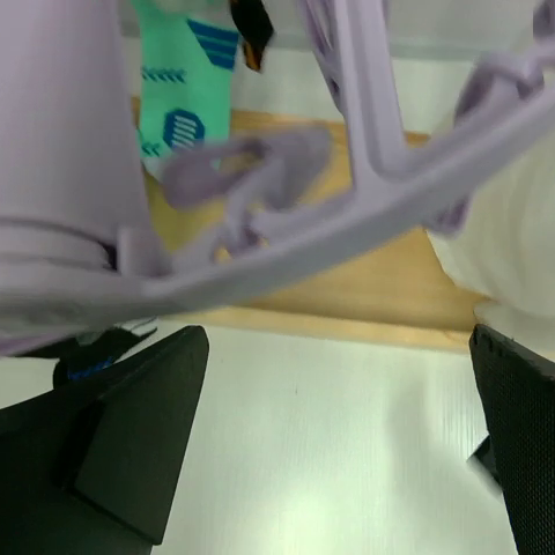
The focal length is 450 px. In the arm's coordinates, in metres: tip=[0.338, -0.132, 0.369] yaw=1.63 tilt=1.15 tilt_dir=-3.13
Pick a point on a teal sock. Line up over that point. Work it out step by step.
Teal sock: pixel (180, 104)
Where the gripper would land: (306, 384)
Error right in the picture ≈ -0.139 m
Error up in the picture ≈ 0.285 m
Picture right, in the arm's axes = (cos(yaw), sin(yaw)) = (cos(1.63), sin(1.63)) = (-0.059, 0.998)
Picture up, in the arm's axes = (-sin(yaw), cos(yaw)) = (-0.998, -0.059)
Move = error right * picture right + error up * picture up = -0.139 * (-0.059, 0.998) + 0.285 * (-0.998, -0.059) = (-0.276, -0.156) m
Goal = tip + move = (0.338, -0.132) + (-0.276, -0.156) = (0.062, -0.288) m
Length of the move = sqrt((-0.276)^2 + (-0.156)^2) = 0.317 m
Already lined up (within 0.02 m)? 0.317 >= 0.02, so no
